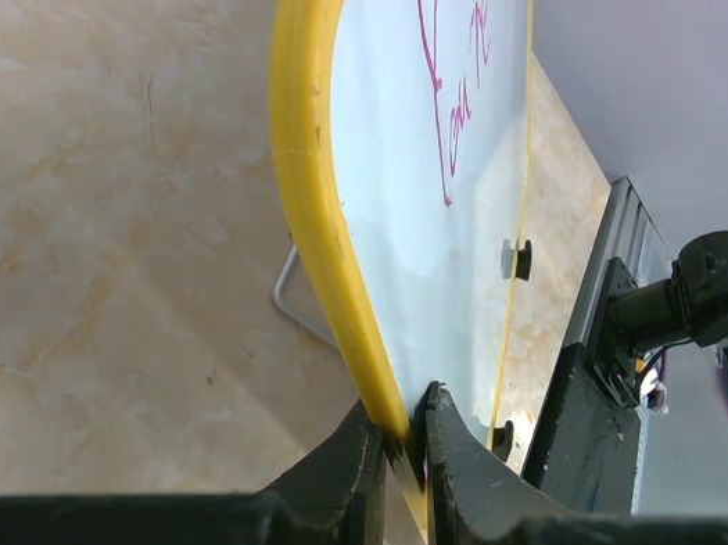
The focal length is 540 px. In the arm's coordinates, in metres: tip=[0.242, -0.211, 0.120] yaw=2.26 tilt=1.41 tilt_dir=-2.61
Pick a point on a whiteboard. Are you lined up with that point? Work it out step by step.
Whiteboard: pixel (429, 131)
Going straight down, the gripper lands at: (226, 469)
Offset right in the image: about -0.033 m (as if seen from straight overhead; perspective puts the point's pixel right of the landing spot)
Offset up in the image: about 0.044 m
Image right, in the arm's axes = (cos(yaw), sin(yaw)) = (cos(2.26), sin(2.26)) = (-0.636, 0.772)
Image up, in the arm's axes = (-sin(yaw), cos(yaw)) = (-0.772, -0.636)
Move = offset right * image right + offset up * image up = -0.033 * (-0.636, 0.772) + 0.044 * (-0.772, -0.636) = (-0.013, -0.053) m
Goal = tip + move = (0.242, -0.211) + (-0.013, -0.053) = (0.229, -0.264) m
Distance to move = sqrt((-0.013)^2 + (-0.053)^2) = 0.055 m
Lined up (within 0.02 m)? 0.055 >= 0.02, so no
